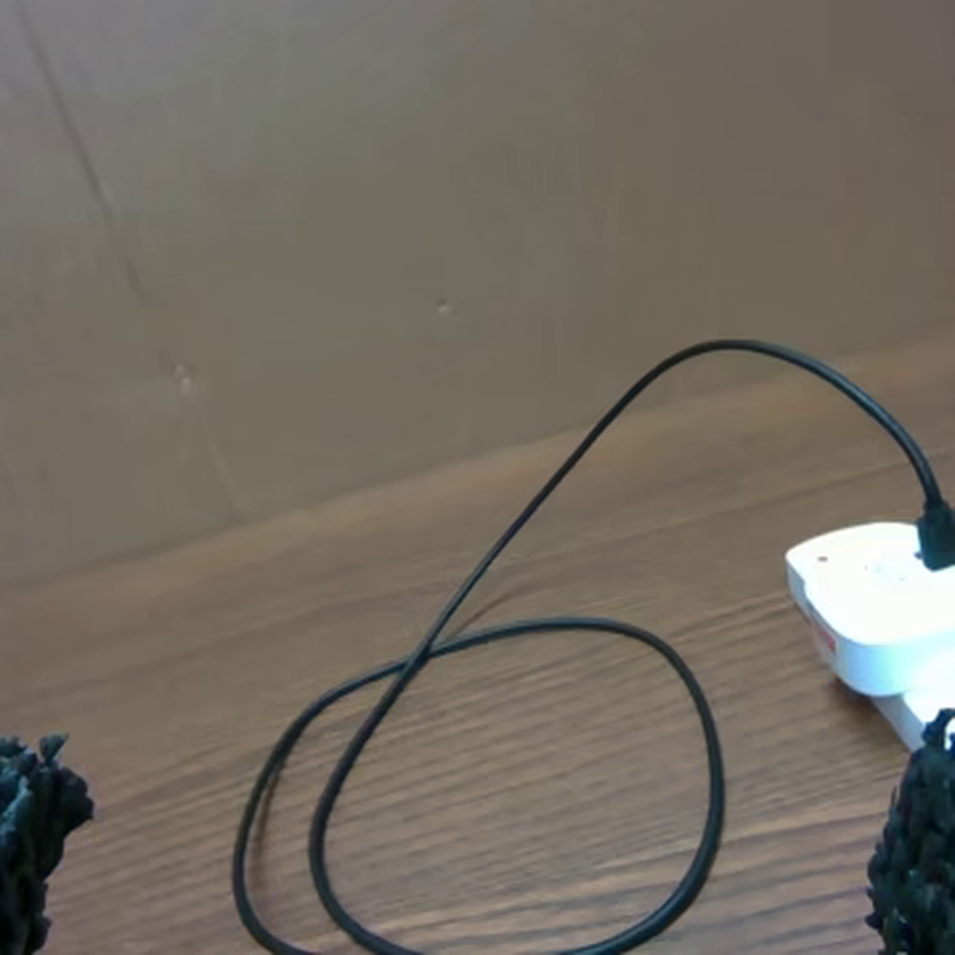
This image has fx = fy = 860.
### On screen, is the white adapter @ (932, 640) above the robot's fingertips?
yes

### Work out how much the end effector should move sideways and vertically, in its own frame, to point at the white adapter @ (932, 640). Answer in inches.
5.9 inches right, 3.9 inches down

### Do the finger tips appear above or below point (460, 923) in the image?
above

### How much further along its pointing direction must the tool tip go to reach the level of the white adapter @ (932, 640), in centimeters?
approximately 16.6 centimeters

